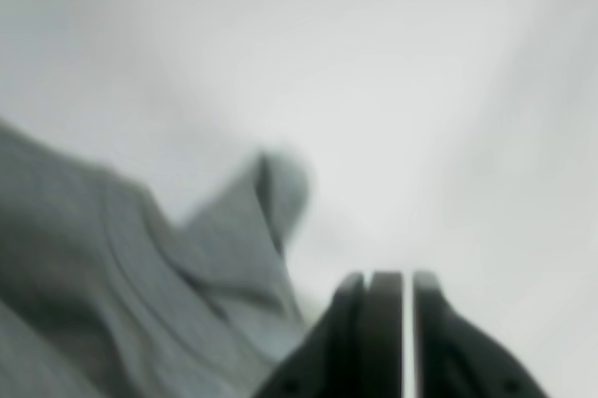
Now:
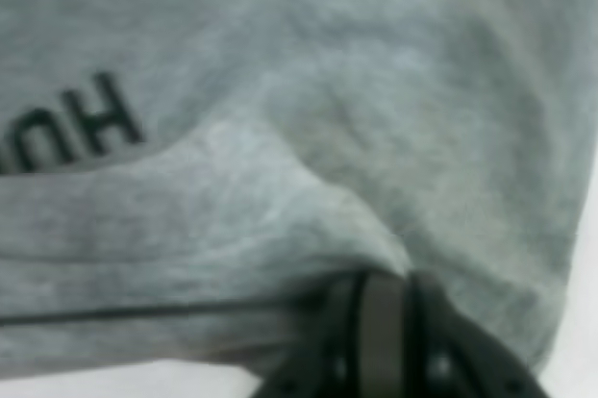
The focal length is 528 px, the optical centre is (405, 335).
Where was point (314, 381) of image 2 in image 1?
on the gripper
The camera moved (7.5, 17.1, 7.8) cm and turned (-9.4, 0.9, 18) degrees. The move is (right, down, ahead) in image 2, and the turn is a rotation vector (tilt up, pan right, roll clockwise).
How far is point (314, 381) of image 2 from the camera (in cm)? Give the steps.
In image 1: it moves with the camera, so can't triangulate
Depth by eye ≈ 8.7 cm
